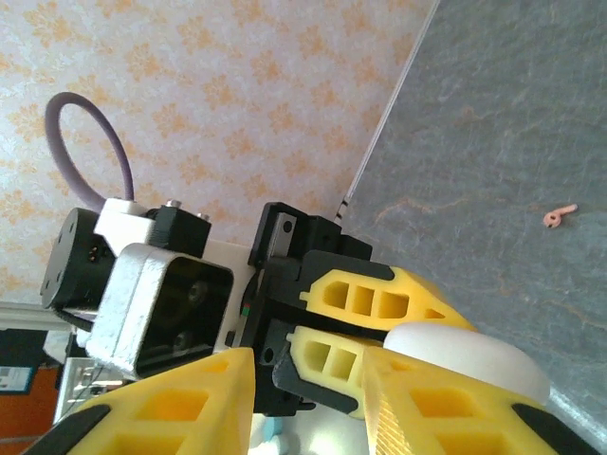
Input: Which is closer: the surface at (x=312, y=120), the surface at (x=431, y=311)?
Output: the surface at (x=431, y=311)
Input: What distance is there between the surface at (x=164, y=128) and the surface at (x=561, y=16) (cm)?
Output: about 58 centimetres
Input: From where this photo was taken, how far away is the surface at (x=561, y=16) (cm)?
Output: about 43 centimetres
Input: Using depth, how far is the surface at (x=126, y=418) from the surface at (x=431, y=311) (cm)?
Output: about 11 centimetres
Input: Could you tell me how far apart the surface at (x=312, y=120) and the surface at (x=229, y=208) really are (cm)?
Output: about 24 centimetres
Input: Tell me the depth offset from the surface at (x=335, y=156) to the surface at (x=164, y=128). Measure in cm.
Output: about -15 centimetres
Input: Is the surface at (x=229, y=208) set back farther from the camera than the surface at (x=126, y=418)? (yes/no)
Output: yes
